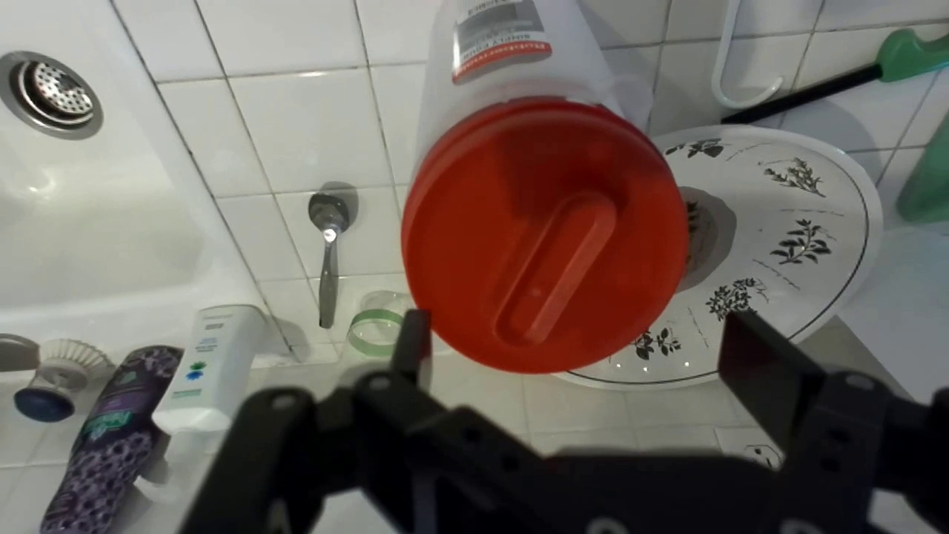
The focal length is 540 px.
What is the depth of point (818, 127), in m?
0.456
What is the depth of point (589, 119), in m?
0.194
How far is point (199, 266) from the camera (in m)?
0.587
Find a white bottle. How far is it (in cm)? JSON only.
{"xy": [199, 405], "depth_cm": 51.1}
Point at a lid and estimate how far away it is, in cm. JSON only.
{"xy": [545, 234], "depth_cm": 20.4}
